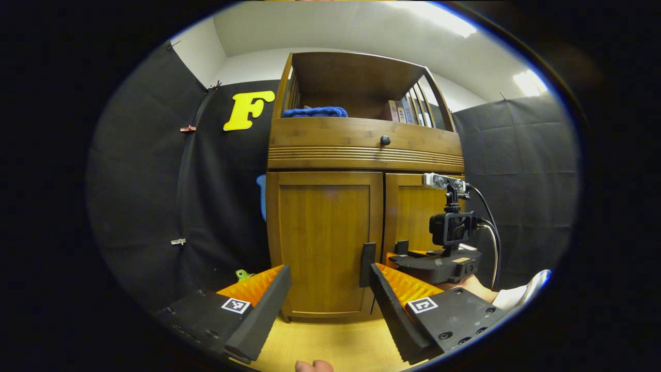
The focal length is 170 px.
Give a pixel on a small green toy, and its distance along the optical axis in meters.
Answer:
(242, 274), 0.472 meters

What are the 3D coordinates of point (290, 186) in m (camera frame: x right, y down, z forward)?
(-0.092, -0.007, 0.378)

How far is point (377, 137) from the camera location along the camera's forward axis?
1.279 ft

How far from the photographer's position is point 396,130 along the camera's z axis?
0.393 meters

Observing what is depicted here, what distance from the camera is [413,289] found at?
84mm

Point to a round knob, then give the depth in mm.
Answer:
[385,140], 369 mm

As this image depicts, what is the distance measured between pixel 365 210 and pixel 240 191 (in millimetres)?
688

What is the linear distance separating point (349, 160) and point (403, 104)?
1.789 ft

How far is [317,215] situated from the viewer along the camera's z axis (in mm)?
382

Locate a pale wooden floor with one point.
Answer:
(330, 346)

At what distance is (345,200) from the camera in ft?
1.260

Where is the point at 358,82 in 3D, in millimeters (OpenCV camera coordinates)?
(144, -597, 656)

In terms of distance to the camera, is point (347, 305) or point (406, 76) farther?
point (406, 76)

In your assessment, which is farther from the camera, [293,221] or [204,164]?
[204,164]

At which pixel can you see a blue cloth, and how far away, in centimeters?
(315, 111), 43.3 centimeters

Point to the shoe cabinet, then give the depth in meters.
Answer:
(361, 150), 0.386 meters

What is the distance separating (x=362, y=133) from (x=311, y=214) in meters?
0.259

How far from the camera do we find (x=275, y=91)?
0.830m

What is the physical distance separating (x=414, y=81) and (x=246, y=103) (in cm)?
95.0

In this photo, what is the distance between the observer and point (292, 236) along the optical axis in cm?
37.8

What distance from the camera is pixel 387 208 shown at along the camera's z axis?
0.387 meters

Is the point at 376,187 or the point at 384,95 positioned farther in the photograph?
the point at 384,95
